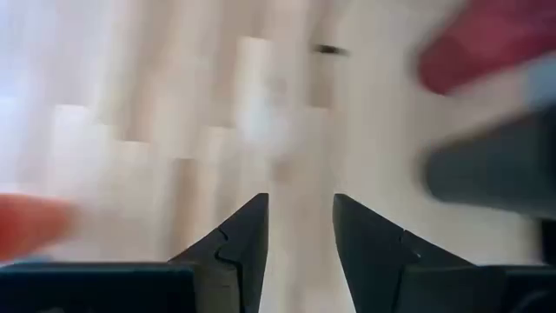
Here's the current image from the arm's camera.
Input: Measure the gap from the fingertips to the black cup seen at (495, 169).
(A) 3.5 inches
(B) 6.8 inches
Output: B
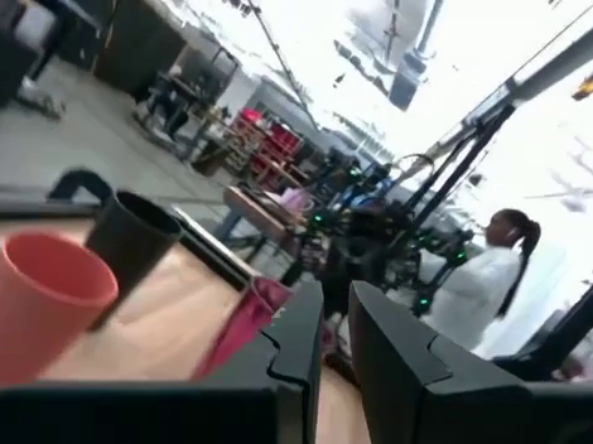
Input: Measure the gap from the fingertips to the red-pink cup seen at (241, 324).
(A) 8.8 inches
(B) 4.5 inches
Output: A
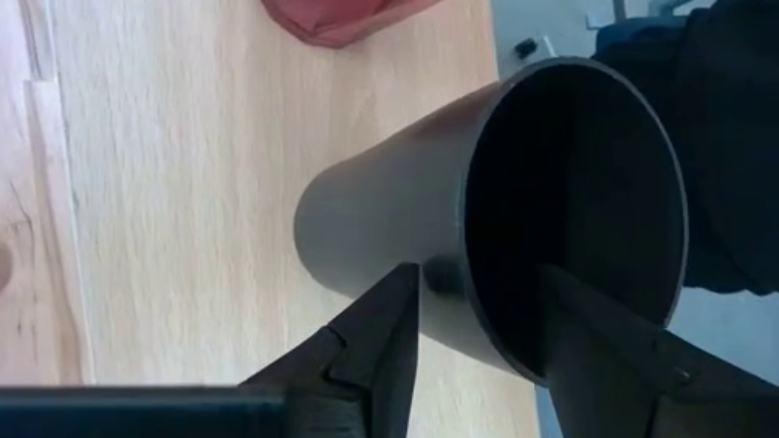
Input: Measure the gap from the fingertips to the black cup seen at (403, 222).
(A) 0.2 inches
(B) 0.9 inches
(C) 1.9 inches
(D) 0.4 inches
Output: B
